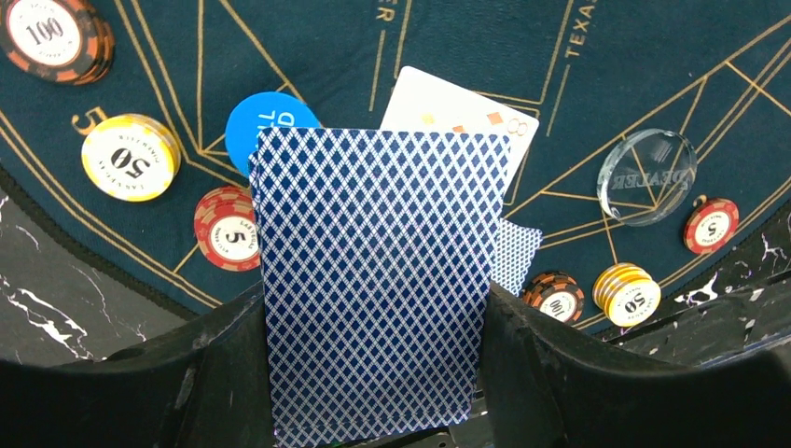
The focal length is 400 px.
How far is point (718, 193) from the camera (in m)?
0.278
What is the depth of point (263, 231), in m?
0.101
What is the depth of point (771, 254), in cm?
31.6
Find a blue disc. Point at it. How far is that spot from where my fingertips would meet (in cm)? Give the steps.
Where the fingertips would meet: pixel (381, 275), depth ≈ 14.9 cm
Blue disc: pixel (270, 109), depth ≈ 20.5 cm
Ahead = object depth - fingertip depth = 20.5 - 14.9 = 5.6 cm
Right of the fingertips ≈ -5.7 cm
Down from the fingertips ≈ -7.8 cm
Straight-line distance = √(ahead² + right² + down²) = √(5.6² + (-5.7)² + (-7.8)²) = 11.2 cm
